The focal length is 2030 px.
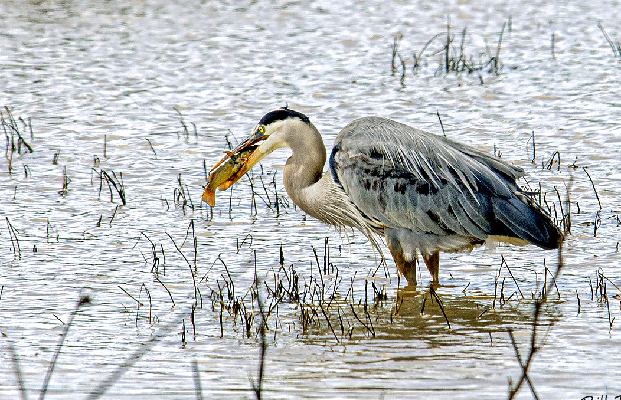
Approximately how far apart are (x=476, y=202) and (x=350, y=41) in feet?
43.2

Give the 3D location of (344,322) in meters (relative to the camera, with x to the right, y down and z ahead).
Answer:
(0.19, 0.69, 11.47)

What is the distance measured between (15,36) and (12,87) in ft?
13.0

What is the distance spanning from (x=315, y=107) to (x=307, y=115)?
623 millimetres

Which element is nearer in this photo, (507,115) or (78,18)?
(507,115)

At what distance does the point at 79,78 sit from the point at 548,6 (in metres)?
8.39

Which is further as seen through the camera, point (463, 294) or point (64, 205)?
point (64, 205)

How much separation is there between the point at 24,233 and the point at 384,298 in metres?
3.29

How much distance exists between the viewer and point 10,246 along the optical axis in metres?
13.9

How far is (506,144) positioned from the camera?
60.7ft

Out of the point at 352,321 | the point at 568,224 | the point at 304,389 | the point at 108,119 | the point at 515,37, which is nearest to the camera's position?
the point at 304,389

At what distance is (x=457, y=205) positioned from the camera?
1260 cm

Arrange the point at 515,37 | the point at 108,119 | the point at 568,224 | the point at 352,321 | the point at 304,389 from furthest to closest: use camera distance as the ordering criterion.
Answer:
the point at 515,37
the point at 108,119
the point at 568,224
the point at 352,321
the point at 304,389

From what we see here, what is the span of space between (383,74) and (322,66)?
2.90 feet

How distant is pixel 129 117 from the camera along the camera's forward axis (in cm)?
2033

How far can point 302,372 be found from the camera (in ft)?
32.3

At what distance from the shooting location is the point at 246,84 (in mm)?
22503

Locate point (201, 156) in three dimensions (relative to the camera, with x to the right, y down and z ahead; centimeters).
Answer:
(-98, -39, 1823)

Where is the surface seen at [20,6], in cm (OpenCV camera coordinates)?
(-414, -278, 2901)

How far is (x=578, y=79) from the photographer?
2217cm

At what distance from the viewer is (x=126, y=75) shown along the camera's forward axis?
23061 millimetres

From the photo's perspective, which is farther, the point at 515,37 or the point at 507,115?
the point at 515,37

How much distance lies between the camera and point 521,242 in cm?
1260
